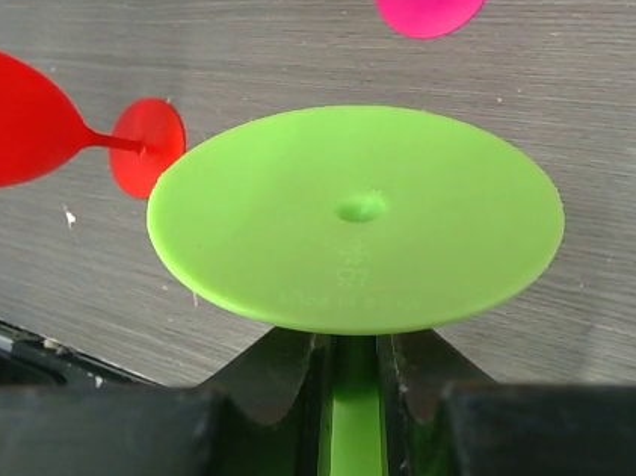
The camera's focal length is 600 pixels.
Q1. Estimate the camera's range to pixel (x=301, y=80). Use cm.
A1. 38.7 centimeters

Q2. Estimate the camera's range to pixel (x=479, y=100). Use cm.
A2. 32.9 centimeters

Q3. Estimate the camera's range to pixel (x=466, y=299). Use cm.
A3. 8.7 centimeters

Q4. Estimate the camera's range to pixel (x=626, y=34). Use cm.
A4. 29.2 centimeters

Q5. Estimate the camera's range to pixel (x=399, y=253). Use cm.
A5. 9.8 centimeters

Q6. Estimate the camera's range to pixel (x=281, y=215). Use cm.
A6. 10.7 centimeters

